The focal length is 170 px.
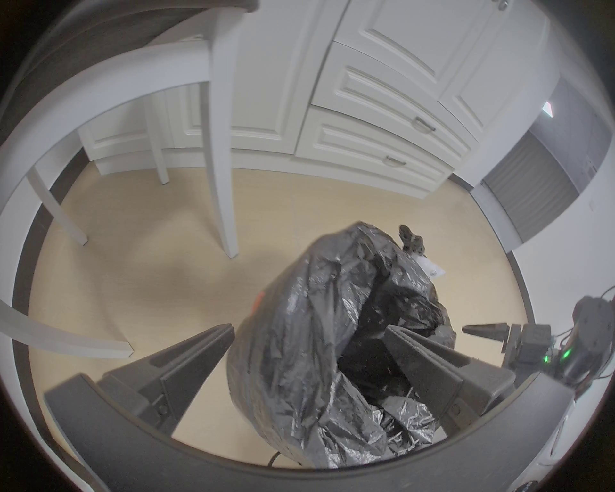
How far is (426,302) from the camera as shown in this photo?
0.530ft

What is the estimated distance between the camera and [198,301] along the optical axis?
1.007ft

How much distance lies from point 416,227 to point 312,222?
0.52m

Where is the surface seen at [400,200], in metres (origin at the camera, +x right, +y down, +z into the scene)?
(0.470, -0.233, 0.751)

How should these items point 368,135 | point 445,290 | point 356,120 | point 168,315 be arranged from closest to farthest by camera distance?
point 168,315, point 356,120, point 368,135, point 445,290

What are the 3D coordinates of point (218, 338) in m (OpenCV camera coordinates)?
(-0.047, 0.049, 0.075)

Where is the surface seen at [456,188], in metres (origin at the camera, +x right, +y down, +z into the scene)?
(1.638, -0.635, 1.375)

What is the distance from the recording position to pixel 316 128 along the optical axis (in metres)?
0.45

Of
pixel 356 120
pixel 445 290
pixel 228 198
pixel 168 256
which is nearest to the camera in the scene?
pixel 228 198

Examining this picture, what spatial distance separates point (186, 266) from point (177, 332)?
148 millimetres

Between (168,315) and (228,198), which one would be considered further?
(168,315)

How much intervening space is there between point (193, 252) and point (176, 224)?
0.11m

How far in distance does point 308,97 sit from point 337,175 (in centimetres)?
33.0

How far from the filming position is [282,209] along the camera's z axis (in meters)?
0.50

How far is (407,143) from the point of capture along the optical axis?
50.4 centimetres

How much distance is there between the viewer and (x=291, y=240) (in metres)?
0.45

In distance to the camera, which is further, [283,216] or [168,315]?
[283,216]

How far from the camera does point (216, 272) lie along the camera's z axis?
0.35 meters

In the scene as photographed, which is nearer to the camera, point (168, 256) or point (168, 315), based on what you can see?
point (168, 315)

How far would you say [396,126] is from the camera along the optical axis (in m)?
0.44

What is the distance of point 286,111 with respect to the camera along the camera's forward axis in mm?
385

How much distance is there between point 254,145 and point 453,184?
206.3 centimetres

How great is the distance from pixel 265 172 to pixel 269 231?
261 millimetres
